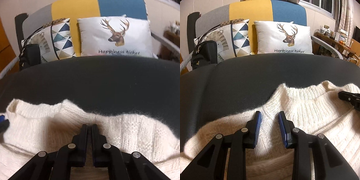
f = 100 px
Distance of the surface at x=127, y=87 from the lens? Approx. 0.156 m.
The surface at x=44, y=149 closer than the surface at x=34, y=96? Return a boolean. True
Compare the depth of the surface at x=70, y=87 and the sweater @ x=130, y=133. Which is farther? The surface at x=70, y=87.
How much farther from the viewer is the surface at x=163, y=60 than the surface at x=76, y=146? Approx. 0.140 m.
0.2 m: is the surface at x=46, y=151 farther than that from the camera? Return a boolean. False
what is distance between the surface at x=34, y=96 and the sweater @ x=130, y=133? Approx. 0.191 m.
